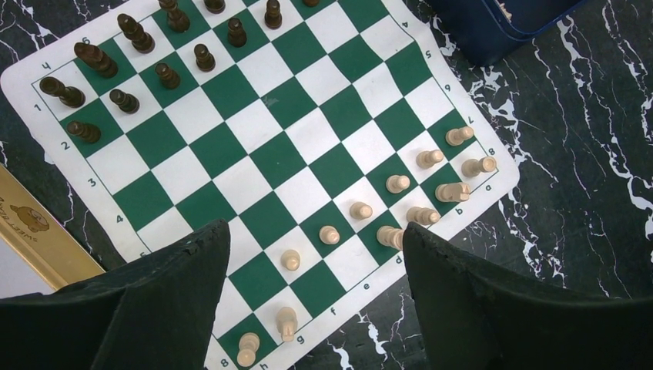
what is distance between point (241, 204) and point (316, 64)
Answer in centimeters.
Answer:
14.2
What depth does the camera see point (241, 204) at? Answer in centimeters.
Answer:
28.5
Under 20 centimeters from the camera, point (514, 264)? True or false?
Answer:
false
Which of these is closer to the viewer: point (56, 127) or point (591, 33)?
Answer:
point (56, 127)
